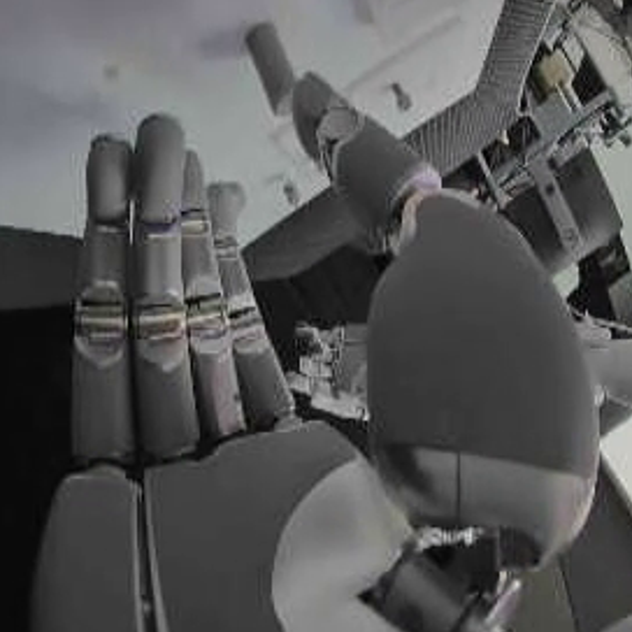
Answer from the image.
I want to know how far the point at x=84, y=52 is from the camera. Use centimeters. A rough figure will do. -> 9 cm.
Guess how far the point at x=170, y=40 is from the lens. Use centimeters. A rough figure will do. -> 11 cm.
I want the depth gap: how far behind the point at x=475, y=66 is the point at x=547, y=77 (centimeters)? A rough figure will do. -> 65 cm.
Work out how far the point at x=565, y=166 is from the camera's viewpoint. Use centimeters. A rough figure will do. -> 100 cm.
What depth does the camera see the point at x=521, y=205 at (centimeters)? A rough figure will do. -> 108 cm.
